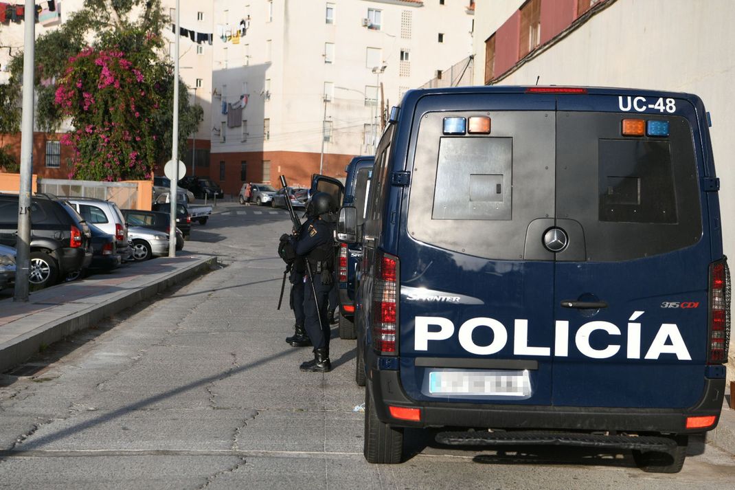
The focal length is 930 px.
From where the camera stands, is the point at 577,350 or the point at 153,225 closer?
the point at 577,350

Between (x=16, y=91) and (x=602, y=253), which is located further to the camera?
(x=16, y=91)

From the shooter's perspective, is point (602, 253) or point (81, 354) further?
point (81, 354)

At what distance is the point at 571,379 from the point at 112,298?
10455 mm

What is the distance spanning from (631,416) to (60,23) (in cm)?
5209

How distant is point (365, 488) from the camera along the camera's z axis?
520 cm

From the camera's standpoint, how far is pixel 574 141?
4980mm

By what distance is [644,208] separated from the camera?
4961mm

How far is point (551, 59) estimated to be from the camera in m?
17.6

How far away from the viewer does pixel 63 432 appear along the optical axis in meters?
6.39

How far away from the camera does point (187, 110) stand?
183ft

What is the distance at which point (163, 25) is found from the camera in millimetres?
52469

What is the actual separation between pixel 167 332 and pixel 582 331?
26.2ft

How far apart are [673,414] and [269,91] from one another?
6723cm

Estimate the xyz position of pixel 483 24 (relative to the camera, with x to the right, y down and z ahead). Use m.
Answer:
(3.09, -5.85, 24.59)

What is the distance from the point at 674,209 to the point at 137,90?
33.0 metres

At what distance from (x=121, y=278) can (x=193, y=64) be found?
60.4 metres

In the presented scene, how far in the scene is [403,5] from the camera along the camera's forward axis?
7225 centimetres

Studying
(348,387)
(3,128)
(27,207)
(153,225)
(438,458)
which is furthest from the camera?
(3,128)

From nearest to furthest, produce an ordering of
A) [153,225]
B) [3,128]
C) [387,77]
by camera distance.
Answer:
1. [153,225]
2. [3,128]
3. [387,77]

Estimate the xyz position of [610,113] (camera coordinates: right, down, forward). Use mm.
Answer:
(1306, -706, 4984)

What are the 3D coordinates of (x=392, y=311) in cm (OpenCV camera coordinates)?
(14, 36, 500)

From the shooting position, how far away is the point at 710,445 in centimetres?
669
